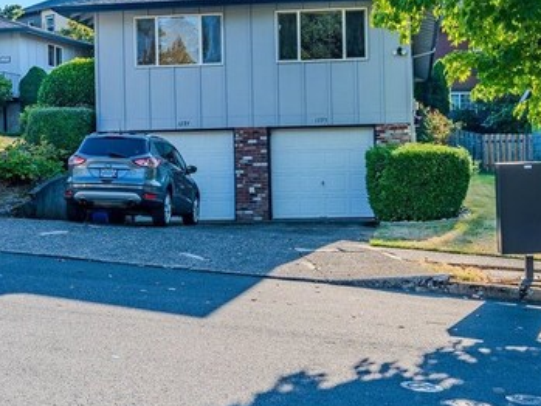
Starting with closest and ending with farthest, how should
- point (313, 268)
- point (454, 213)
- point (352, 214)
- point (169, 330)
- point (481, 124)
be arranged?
point (169, 330) < point (313, 268) < point (454, 213) < point (352, 214) < point (481, 124)

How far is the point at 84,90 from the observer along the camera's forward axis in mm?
19546

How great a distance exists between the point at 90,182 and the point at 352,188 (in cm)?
764

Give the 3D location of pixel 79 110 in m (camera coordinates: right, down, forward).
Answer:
(-4.80, -2.33, 18.13)

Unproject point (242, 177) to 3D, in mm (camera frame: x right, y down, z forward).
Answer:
(-702, -650, 18132)

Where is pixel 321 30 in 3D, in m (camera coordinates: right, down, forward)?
(1.29, -4.35, 17.88)

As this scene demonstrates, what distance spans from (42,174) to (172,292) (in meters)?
8.83

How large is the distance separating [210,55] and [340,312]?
483 inches

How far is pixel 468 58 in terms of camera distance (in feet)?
29.1

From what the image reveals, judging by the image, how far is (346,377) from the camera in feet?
16.5

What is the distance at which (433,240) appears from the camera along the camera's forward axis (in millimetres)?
12739

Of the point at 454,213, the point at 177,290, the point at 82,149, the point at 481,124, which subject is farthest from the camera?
the point at 481,124

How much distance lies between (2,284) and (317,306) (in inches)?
132

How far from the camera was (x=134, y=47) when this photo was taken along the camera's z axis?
1835 centimetres

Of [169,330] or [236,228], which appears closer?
[169,330]

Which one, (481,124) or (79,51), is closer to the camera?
(481,124)

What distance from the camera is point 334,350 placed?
18.8 feet

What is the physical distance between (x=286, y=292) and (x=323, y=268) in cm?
143

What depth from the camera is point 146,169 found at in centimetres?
1243

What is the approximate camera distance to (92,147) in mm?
12420

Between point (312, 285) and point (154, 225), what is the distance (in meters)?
5.37

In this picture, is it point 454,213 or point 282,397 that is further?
point 454,213

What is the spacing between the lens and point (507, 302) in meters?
8.23
